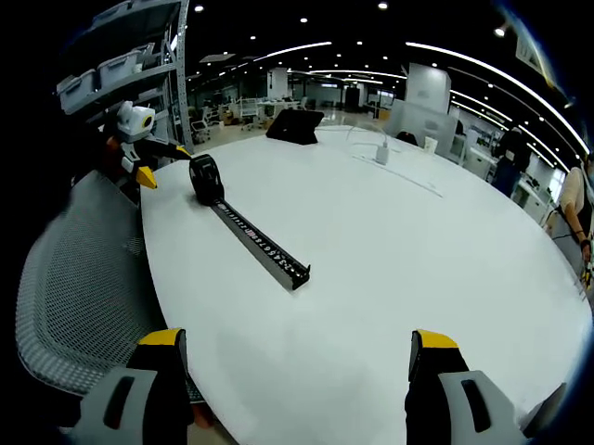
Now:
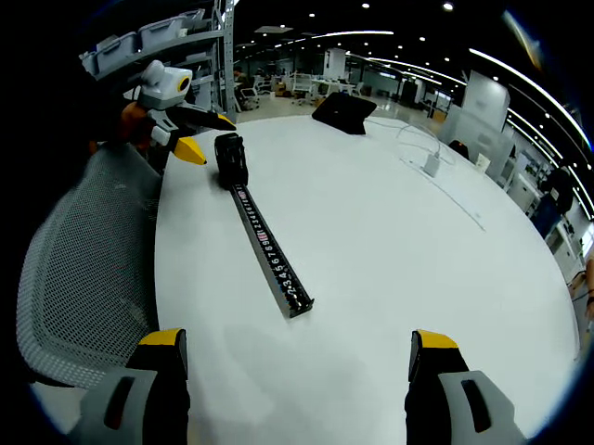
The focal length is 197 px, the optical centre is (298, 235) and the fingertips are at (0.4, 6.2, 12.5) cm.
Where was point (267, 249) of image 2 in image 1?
[257, 241]
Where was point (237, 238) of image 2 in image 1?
[225, 244]
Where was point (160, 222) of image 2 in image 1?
[148, 241]
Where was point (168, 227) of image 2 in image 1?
[158, 244]
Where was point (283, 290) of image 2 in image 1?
[281, 267]
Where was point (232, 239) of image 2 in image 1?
[221, 245]
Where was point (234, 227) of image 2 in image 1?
[220, 235]
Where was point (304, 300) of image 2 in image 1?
[301, 271]
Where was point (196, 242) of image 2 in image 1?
[187, 253]
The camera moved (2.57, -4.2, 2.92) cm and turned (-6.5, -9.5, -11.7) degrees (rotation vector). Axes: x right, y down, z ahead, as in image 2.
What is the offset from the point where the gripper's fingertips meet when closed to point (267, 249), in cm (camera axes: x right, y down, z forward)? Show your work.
Match in image 1: (257, 241)
Lens distortion: small
Without the rotation = (257, 241) rotated by (6.5, 9.5, 11.7) degrees = (292, 214)
Shift in y = 214 − 249 = -35 px
Pixels from centre = 214 − 235 = -21 px
Depth = (focal length × move down − pixels from centre × move ahead) / shift = (197 × (-4.2) − (-21) × 2.92) / (-35) = (-827.4 − (-61.32)) / (-35) = -766.08 / (-35) = 21.9 cm
Right of the camera = (x − centre x) × depth / focal length = (267 − 298) × 21.9 / 197 = -3.4 cm
Down from the camera = (y − centre y) × depth / focal length = (249 − 235) × 21.9 / 197 = 1.6 cm
Offset = (right, down, depth) − fingertips = (-3.4, 1.6, 21.9) − (0.4, 6.2, 12.5) = (-3.8, -4.6, 9.4) cm
Would the fingertips close on that exact spot? no
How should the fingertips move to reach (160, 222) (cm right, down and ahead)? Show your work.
Match in image 1: (148, 241)
Lens distortion: too large to triangulate
Estimated depth ≈ 25.3 cm
Right of the camera ≈ -21.7 cm
Down from the camera ≈ -1.9 cm
Offset = (right, down, depth) − fingertips = (-21.7, -1.9, 25.3) − (0.4, 6.2, 12.5) = (-22.1, -8.1, 12.8) cm
Would the fingertips close on that exact spot? no
